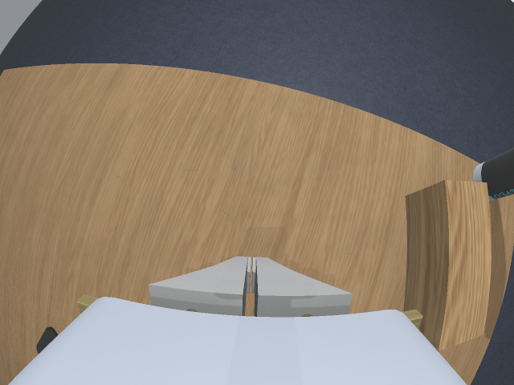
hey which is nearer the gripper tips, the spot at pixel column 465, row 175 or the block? the block
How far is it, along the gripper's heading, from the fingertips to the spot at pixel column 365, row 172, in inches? 3.4 inches
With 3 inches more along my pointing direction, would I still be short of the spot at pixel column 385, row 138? yes
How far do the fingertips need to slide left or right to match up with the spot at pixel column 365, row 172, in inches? right: 4.2 inches
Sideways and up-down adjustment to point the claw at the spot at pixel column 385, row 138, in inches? right: 5.4 inches; up: 3.5 inches
